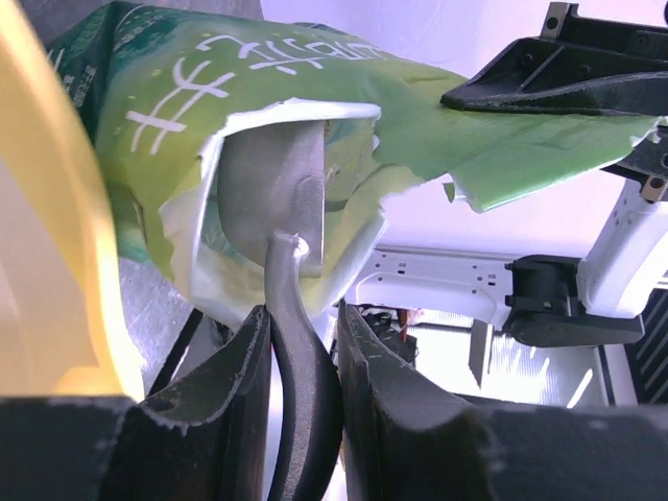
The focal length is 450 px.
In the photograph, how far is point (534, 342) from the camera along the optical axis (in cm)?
53.2

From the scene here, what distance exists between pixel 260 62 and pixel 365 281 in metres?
0.406

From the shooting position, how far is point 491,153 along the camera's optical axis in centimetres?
18.3

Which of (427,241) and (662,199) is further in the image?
(427,241)

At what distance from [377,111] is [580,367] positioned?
5.069 meters

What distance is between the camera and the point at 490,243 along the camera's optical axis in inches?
34.14

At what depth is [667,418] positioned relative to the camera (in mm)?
34

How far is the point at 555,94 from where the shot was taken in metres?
0.213

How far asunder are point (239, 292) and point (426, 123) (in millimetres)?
113

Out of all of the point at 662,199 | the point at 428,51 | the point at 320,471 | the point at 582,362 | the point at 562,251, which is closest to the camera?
the point at 320,471

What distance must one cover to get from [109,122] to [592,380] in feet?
16.917

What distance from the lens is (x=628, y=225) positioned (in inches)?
15.79

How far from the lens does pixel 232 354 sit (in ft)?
0.316

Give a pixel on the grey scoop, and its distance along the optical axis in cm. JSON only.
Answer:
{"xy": [276, 188], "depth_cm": 15.6}

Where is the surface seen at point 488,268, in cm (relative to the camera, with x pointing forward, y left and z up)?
(55.2, -18.6, -2.2)

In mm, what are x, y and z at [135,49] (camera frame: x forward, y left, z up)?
(191, 86, 87)

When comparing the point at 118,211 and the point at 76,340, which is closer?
the point at 118,211

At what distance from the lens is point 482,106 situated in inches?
8.40
